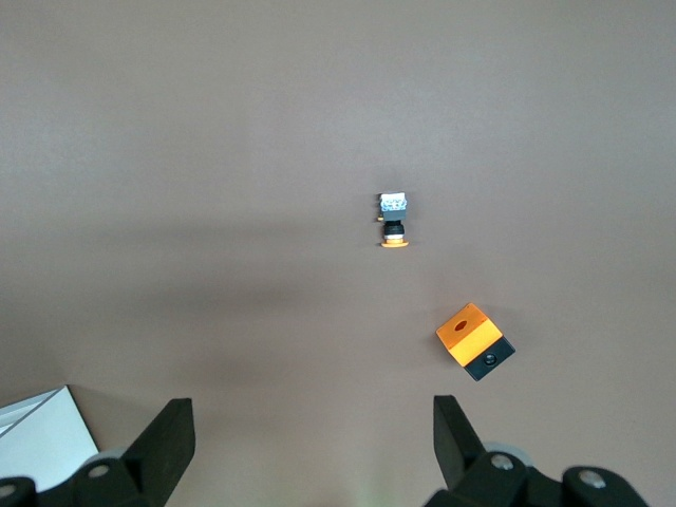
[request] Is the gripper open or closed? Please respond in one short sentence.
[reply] The gripper is open.
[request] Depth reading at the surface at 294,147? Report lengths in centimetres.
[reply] 57.3 centimetres.
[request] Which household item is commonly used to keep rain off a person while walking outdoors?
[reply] An umbrella
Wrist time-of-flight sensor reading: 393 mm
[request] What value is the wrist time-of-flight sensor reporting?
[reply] 393 mm
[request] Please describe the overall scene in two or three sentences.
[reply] The photo shows a plain greyish surface with a small item that has a speckled light-blue end and a yellow-orange end, and an orange block with a black end. Part of a white, angular object is visible at the lower left. Black mechanical parts fitted with screws appear along the bottom edge.
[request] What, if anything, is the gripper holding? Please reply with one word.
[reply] Nothing
